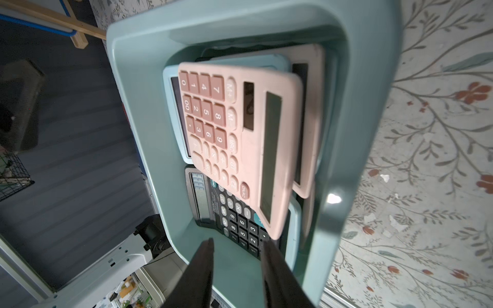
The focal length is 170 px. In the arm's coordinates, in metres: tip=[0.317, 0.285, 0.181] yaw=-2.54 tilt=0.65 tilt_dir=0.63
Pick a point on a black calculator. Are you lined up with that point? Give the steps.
Black calculator: at (219, 212)
Spot straight below the gripper: (276, 202)
Gap right in the picture ≈ -0.103 m
Gap up in the picture ≈ -0.110 m
Picture right, in the arm's axes = (cos(yaw), sin(yaw)) = (cos(-2.54), sin(-2.54)) = (-0.824, -0.566)
Picture up, in the arm's axes = (-sin(yaw), cos(yaw)) = (0.566, -0.824)
Move = gap right * picture right + gap up * picture up = -0.103 * (-0.824, -0.566) + (-0.110) * (0.566, -0.824) = (0.023, 0.149) m
New position = tip + move = (0.317, 0.285) + (0.023, 0.149) = (0.340, 0.434) m
Length of the move = sqrt(0.023^2 + 0.149^2) = 0.151 m
Lined up (within 0.02 m)? 0.151 >= 0.02, so no
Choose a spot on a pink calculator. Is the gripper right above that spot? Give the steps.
Pink calculator: at (242, 104)
Spot straight below the gripper: (276, 202)
Gap right in the picture ≈ -0.040 m
Gap up in the picture ≈ 0.058 m
Picture right, in the arm's axes = (cos(yaw), sin(yaw)) = (cos(-2.54), sin(-2.54)) = (-0.824, -0.566)
Picture up, in the arm's axes = (-sin(yaw), cos(yaw)) = (0.566, -0.824)
Move = gap right * picture right + gap up * picture up = -0.040 * (-0.824, -0.566) + 0.058 * (0.566, -0.824) = (0.066, -0.025) m
New position = tip + move = (0.317, 0.285) + (0.066, -0.025) = (0.383, 0.260) m
Length of the move = sqrt(0.066^2 + (-0.025)^2) = 0.071 m
Lined up (within 0.02 m)? 0.071 >= 0.02, so no
